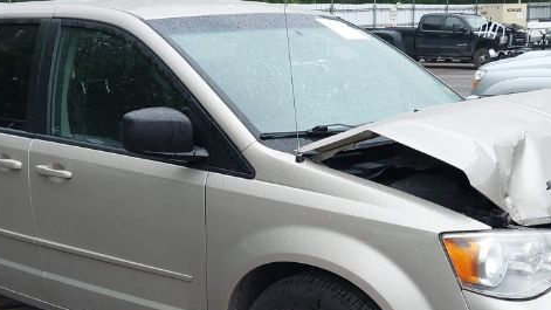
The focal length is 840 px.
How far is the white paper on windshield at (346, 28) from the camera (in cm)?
447.7
